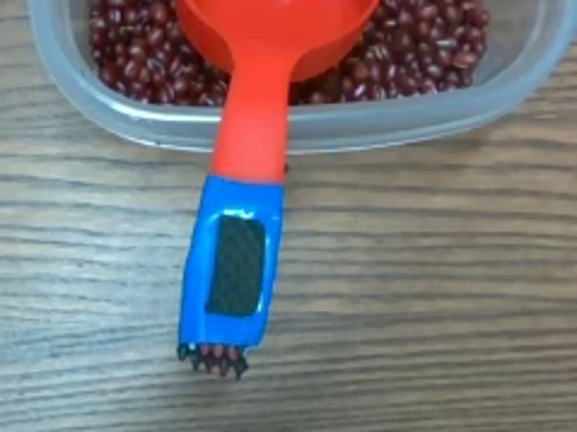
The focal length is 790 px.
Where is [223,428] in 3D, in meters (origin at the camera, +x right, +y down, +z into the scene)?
(-0.024, 0.079, 0.284)

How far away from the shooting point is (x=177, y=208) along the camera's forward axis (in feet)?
0.96

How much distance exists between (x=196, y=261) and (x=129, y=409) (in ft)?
0.34

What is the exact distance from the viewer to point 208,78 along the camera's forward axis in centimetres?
26.5

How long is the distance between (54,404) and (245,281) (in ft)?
0.39

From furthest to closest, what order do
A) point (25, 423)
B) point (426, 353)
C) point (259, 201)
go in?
point (426, 353) → point (25, 423) → point (259, 201)

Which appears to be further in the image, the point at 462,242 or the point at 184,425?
the point at 462,242

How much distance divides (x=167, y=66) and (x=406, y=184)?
101mm

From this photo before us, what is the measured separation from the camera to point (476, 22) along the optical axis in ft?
0.92

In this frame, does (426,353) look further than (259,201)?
Yes

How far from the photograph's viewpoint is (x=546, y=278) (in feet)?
1.01

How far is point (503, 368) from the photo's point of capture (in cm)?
30.1

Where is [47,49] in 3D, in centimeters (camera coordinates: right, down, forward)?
(-6.9, -4.7, 22.0)

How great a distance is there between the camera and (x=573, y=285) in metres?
0.31

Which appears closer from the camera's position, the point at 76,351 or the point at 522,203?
the point at 76,351

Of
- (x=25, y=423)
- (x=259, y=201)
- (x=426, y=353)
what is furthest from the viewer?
(x=426, y=353)

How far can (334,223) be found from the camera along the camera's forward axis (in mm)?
299

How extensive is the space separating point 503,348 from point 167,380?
0.414ft

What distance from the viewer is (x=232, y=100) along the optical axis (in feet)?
0.71

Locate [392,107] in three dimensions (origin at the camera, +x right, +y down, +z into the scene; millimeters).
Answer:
(29, -30, 231)

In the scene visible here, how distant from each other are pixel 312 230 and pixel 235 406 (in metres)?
0.07

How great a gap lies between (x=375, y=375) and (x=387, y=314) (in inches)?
0.90

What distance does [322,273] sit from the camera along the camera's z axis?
11.66 inches
